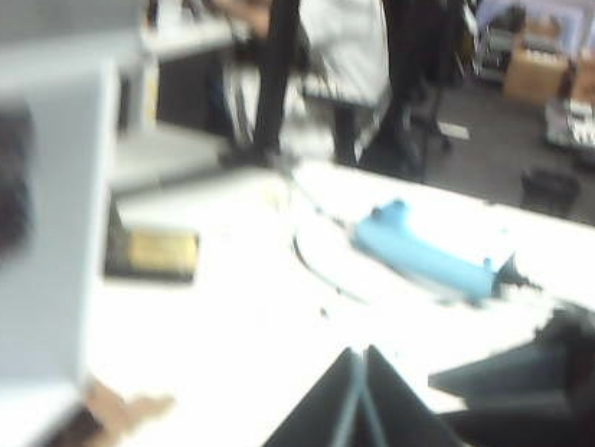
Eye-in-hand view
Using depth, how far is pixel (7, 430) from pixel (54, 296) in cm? 7.3
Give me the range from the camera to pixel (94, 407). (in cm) 40.8
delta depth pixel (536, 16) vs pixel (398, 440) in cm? 406.7
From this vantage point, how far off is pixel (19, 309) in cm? 36.3
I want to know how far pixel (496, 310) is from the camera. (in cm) 55.7
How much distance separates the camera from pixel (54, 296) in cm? 36.5
